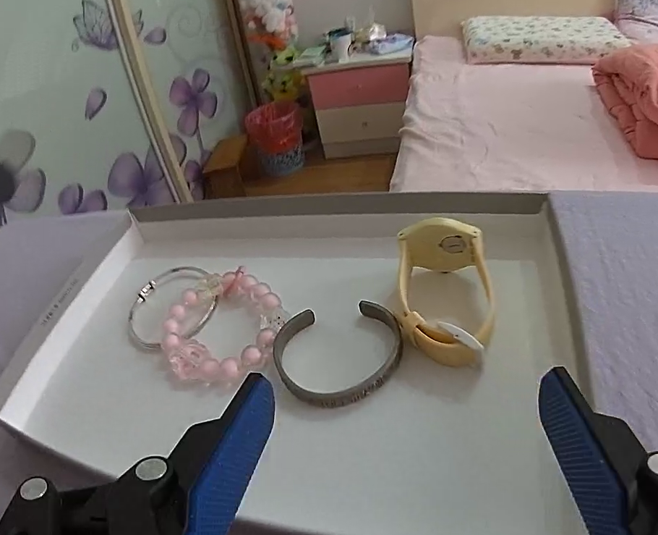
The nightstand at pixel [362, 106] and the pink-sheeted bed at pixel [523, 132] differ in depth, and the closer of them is the pink-sheeted bed.
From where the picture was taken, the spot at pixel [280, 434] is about 0.2 m away.
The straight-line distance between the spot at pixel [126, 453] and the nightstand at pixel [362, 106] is 1.8 m.
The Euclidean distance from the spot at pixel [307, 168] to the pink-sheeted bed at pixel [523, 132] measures 1.2 m.
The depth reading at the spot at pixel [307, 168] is 2.0 m.
